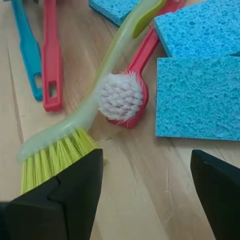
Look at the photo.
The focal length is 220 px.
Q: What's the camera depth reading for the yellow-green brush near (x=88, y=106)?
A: roughly 179 millimeters
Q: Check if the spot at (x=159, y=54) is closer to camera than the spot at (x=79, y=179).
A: no
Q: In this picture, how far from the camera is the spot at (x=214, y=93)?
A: roughly 157 millimeters
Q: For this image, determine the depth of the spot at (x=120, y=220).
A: roughly 175 millimeters
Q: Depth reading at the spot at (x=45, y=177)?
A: roughly 153 millimeters
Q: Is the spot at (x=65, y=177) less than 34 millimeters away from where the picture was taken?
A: no
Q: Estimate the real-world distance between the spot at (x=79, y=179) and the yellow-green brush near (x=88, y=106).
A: roughly 112 millimeters
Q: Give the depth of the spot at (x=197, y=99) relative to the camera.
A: roughly 160 millimeters
